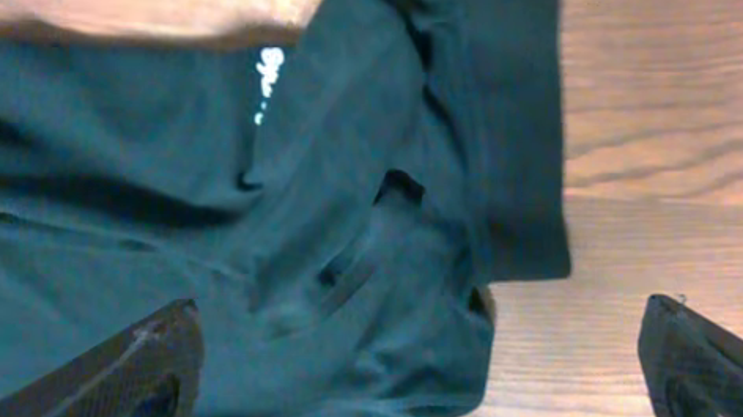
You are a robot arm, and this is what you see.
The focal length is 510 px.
- Do you know how far the fingertips are from the fabric near <312, 186>? [inches] Digits only.
= 9.6
- Along the gripper's axis, how far is the small white logo near <273, 59> ahead of the jaws? [inches] Digits only.
= 9.1
- Test item: indicate whether the small white logo near <273, 59> is located left or right of the gripper.
= left
